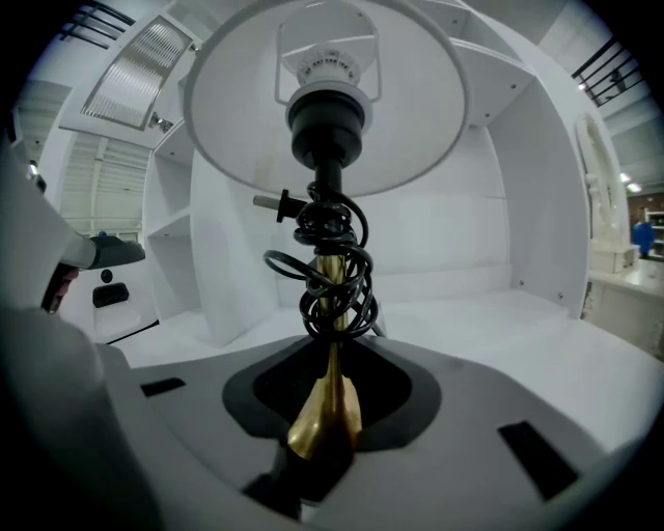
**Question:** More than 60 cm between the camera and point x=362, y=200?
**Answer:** No.

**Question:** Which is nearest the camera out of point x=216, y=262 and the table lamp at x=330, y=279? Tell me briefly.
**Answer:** the table lamp at x=330, y=279

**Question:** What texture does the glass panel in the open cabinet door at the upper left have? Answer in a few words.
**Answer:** Ribbed, with parallel lines

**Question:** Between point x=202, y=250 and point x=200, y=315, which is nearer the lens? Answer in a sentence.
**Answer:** That's point x=202, y=250.

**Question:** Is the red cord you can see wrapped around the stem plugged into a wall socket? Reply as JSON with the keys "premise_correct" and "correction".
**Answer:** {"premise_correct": false, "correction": "The cord wrapped around the stem is black, not red, and no wall socket is visible with it plugged in."}

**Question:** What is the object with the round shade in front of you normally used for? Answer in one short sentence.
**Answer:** It is used to light up a room or tabletop.

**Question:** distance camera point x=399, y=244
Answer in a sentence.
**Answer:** I'd say 39.0 cm.

